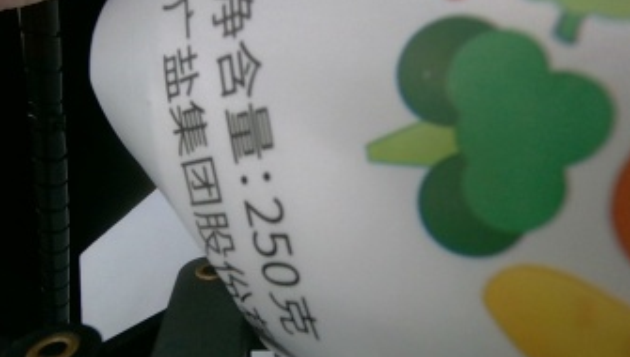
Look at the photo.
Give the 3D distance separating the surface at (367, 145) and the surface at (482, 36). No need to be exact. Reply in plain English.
The segment joining the surface at (367, 145) and the surface at (482, 36) has a length of 2 cm.
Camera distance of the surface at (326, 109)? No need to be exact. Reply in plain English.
Seen from the camera, the surface at (326, 109) lies at a depth of 6 cm.
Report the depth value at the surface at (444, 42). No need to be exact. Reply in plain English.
In camera coordinates, the surface at (444, 42) has a depth of 5 cm.
